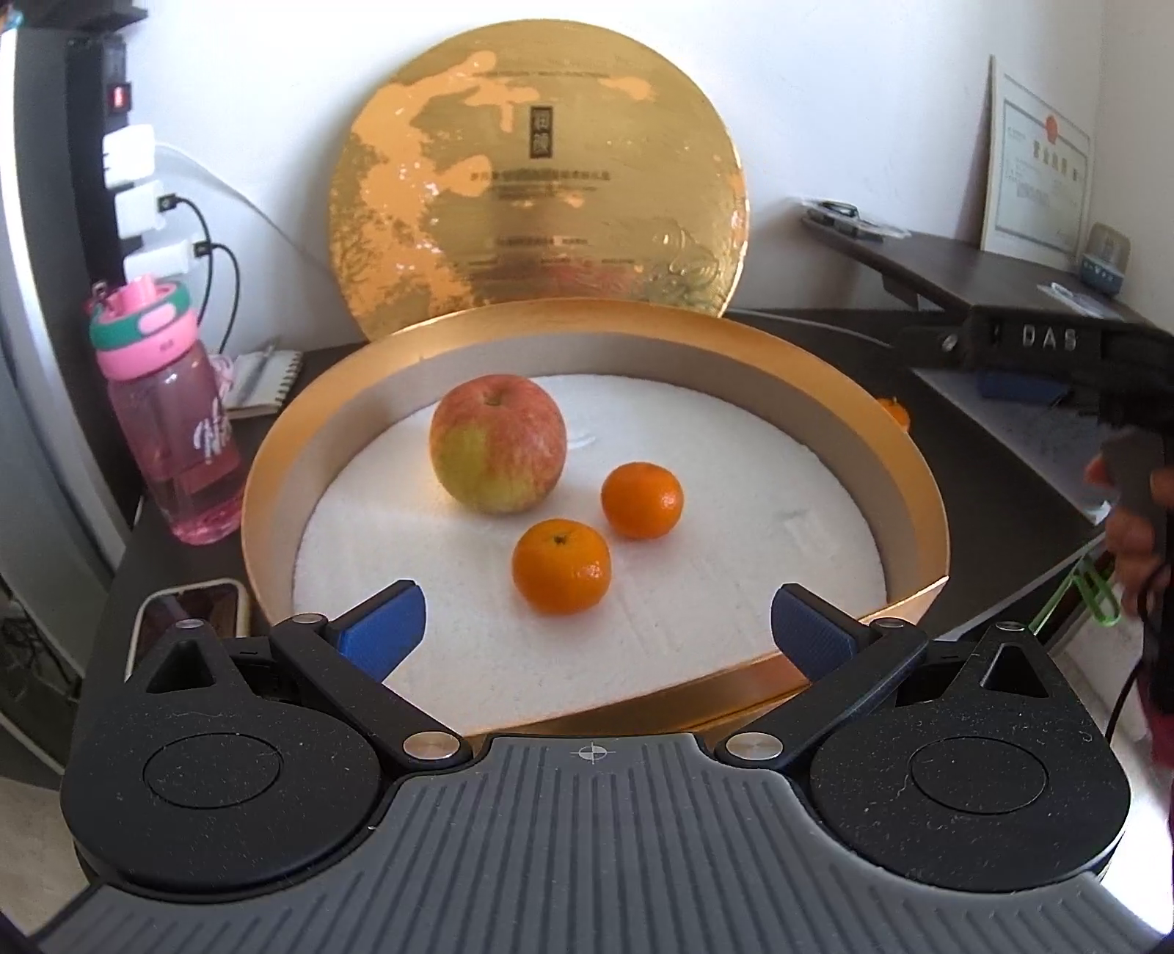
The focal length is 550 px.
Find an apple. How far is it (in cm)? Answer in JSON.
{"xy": [497, 442], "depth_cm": 28.1}
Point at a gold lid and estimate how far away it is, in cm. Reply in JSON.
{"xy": [539, 183], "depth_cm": 40.5}
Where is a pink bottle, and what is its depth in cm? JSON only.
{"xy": [172, 418], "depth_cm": 24.6}
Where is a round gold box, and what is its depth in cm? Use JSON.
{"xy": [316, 439], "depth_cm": 30.6}
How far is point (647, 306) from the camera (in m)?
0.417
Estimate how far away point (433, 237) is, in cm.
40.5
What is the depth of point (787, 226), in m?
0.599
